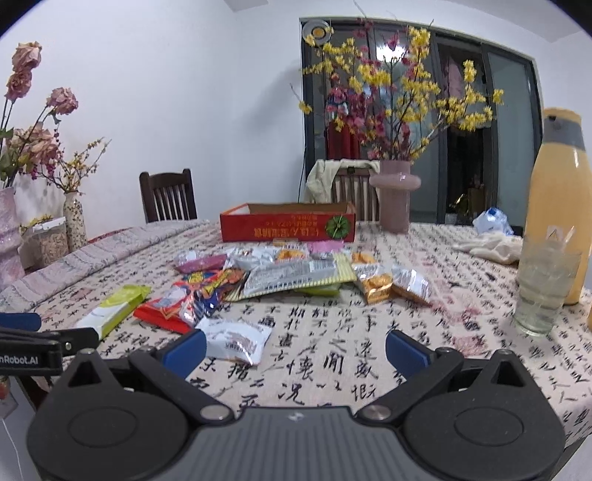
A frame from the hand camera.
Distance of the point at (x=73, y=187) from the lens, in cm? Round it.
59
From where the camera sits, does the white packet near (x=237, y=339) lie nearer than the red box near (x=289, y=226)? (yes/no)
Yes.
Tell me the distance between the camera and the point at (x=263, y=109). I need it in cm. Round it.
192
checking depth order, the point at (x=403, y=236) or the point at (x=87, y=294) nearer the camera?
point at (x=87, y=294)
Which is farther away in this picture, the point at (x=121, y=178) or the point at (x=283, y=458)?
point at (x=121, y=178)
